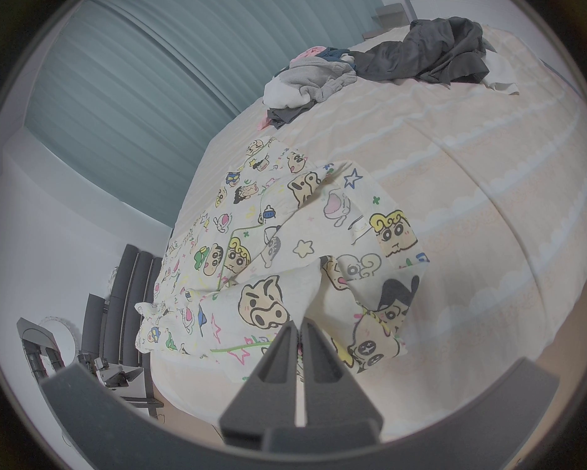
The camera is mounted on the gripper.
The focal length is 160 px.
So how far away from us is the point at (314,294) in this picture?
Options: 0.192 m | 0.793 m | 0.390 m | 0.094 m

0.094 m

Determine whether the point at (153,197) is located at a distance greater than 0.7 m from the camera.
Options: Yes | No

Yes

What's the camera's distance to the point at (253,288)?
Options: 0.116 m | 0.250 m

0.116 m

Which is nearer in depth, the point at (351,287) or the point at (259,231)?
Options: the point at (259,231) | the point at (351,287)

the point at (351,287)

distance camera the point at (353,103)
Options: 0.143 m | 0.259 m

0.259 m

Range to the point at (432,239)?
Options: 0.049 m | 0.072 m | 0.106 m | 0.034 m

0.106 m

